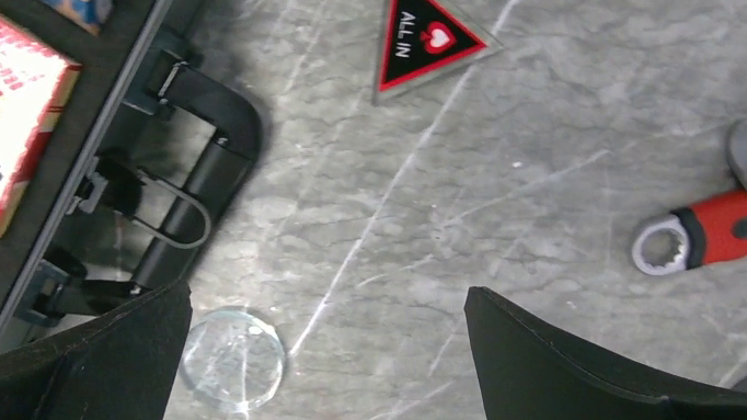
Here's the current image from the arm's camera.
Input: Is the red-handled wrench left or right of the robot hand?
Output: right
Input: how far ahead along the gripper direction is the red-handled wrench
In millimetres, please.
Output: 77
